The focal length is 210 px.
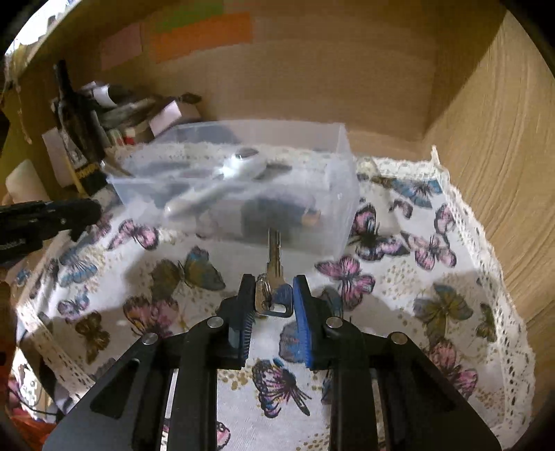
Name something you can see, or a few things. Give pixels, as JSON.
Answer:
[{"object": "clear bin", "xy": [340, 194]}]

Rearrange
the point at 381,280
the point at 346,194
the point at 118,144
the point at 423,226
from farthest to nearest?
the point at 118,144
the point at 423,226
the point at 381,280
the point at 346,194

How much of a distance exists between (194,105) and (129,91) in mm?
161

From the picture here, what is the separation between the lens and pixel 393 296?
157 mm

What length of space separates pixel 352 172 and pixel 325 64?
24.7 centimetres

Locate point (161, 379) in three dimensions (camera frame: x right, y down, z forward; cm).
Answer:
(-3.9, 5.2, 5.4)

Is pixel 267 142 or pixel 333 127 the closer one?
pixel 333 127

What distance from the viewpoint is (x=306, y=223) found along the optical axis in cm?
17.0

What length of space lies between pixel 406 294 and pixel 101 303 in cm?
28.9

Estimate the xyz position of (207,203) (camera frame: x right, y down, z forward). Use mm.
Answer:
(-57, -24, 180)

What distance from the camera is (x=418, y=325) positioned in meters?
0.128

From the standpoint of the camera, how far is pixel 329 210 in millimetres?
154

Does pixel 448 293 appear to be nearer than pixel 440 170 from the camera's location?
Yes

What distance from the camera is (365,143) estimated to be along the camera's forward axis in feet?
1.133

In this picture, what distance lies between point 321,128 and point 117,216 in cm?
30.3

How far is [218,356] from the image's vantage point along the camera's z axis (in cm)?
6.5

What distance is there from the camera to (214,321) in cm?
7.9

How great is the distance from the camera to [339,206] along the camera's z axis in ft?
0.487
